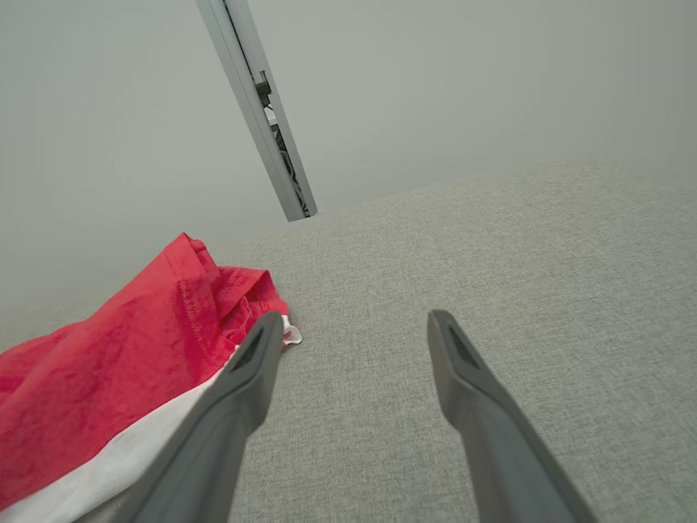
<question>From this vantage point, how far off is point <498, 221>? Give it in cm.</question>
<answer>29.9 cm</answer>
<question>Is point <153, 34> nearer than 25 cm to the camera or not? Return a boolean.</question>
<answer>false</answer>
<question>Where along the depth axis is point <402, 257>, counting from the camera? Give it in cm.</question>
<answer>28.3 cm</answer>
